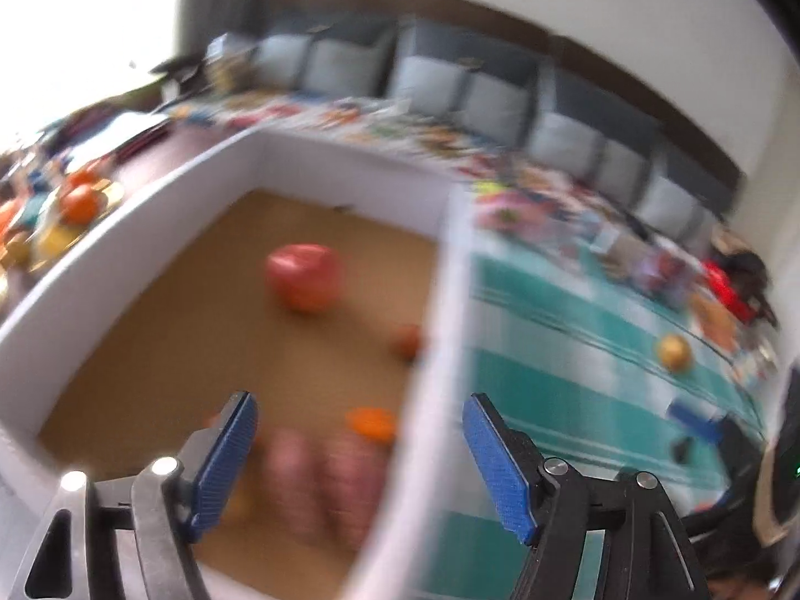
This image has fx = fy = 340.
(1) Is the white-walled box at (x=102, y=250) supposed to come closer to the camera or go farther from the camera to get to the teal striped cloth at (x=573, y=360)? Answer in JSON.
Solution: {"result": "farther"}
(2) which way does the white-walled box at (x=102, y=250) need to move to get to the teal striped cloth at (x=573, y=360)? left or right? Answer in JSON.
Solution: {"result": "right"}
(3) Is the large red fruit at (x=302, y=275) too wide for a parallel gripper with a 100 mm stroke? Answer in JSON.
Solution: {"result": false}
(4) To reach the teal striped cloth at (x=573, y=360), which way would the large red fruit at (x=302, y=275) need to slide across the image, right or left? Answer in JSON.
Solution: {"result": "right"}
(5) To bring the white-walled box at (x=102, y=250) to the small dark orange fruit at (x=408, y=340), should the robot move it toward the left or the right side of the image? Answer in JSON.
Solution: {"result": "right"}
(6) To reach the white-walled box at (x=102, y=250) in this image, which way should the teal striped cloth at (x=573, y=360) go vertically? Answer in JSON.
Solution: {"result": "up"}
